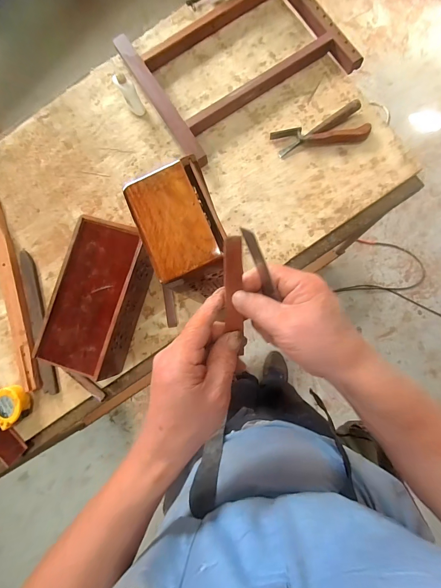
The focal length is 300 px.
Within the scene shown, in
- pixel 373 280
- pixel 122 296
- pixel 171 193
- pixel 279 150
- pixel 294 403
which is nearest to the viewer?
pixel 171 193

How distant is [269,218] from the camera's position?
59.2 cm

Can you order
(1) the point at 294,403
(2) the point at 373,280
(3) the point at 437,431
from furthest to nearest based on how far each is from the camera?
(2) the point at 373,280, (1) the point at 294,403, (3) the point at 437,431

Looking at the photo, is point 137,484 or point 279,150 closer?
point 137,484

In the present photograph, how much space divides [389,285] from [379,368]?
118.9 cm

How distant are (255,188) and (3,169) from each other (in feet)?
1.831

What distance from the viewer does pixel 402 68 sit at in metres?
1.375

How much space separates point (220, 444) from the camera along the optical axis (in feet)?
1.366

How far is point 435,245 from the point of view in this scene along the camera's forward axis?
4.160 feet

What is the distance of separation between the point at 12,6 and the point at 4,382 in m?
2.214

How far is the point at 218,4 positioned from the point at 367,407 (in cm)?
84.2

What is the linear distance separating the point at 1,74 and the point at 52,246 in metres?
1.663

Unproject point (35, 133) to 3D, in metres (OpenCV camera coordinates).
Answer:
(-0.411, -0.355, 0.673)

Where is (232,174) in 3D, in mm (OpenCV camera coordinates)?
(25, -241, 611)

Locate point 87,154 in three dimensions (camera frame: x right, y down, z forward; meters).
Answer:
(-0.288, -0.301, 0.655)

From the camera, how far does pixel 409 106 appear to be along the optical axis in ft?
4.453

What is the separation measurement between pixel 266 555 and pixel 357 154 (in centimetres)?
63.7

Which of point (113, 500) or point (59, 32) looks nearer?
point (113, 500)

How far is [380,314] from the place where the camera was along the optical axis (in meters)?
1.263

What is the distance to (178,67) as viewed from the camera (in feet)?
2.132

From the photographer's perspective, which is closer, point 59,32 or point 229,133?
point 229,133

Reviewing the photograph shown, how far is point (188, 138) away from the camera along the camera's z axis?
59.6cm

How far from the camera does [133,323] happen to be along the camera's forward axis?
57.4cm
